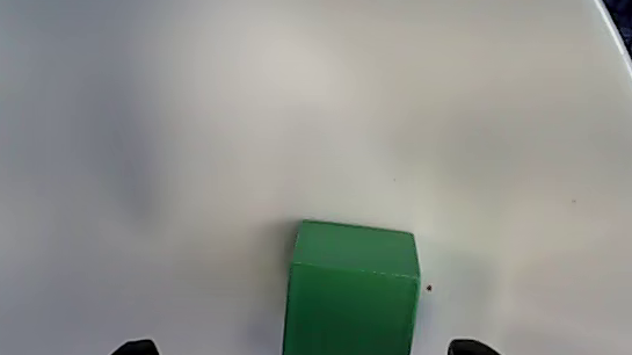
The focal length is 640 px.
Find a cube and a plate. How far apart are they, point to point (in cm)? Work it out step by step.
Cube: pixel (353, 283), depth ~ 9.6 cm
Plate: pixel (154, 111), depth ~ 10.5 cm
Offset across the image ~ 4.5 cm
Depth offset = 10.5 - 9.6 = 0.9 cm
Straight-line distance = sqrt(offset across the image**2 + depth offset**2) = sqrt(4.5**2 + 0.9**2) = 4.6 cm
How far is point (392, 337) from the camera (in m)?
0.10
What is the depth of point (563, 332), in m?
0.12
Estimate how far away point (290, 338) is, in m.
0.10
